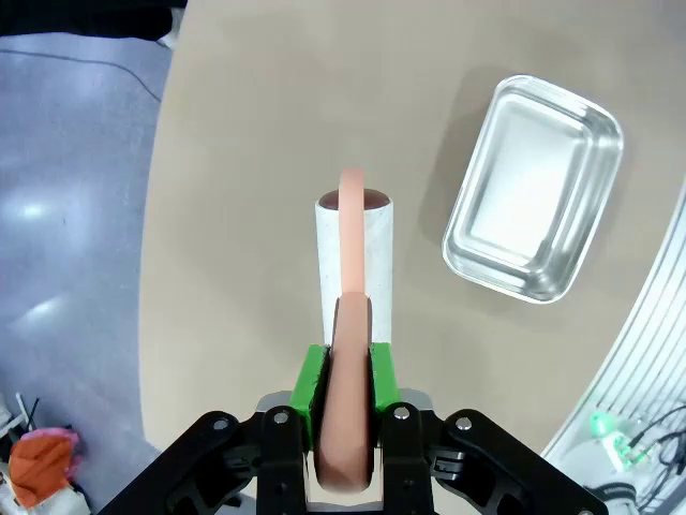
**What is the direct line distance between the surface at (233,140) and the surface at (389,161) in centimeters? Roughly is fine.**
I'd say 17 cm.

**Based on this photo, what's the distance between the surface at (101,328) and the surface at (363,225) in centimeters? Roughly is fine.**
About 206 cm.

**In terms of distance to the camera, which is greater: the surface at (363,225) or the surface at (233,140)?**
The more distant is the surface at (233,140).

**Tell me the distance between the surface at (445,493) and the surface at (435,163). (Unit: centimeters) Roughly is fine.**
Roughly 45 cm.

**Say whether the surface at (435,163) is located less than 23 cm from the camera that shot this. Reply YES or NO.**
NO.

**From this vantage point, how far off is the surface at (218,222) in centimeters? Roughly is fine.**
44 cm, roughly.

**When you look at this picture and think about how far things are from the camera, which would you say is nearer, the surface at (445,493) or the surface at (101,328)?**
The nearer one is the surface at (445,493).

